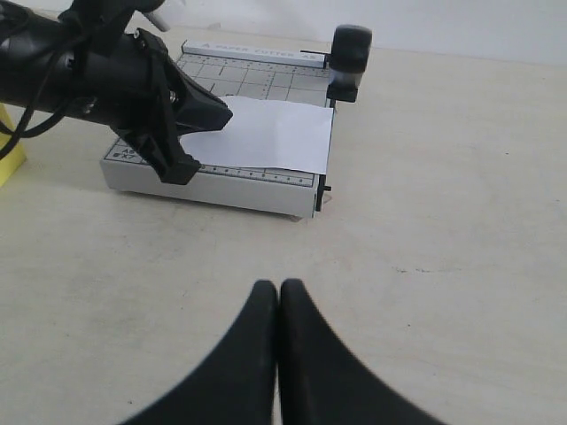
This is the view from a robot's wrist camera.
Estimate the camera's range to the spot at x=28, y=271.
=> 32.1 centimetres
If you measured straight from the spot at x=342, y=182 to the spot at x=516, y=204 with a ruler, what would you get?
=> 15.3 centimetres
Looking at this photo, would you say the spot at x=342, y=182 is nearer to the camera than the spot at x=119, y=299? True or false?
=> false
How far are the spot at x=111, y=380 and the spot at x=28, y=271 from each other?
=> 11.3 centimetres
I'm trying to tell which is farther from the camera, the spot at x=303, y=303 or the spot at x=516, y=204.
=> the spot at x=516, y=204
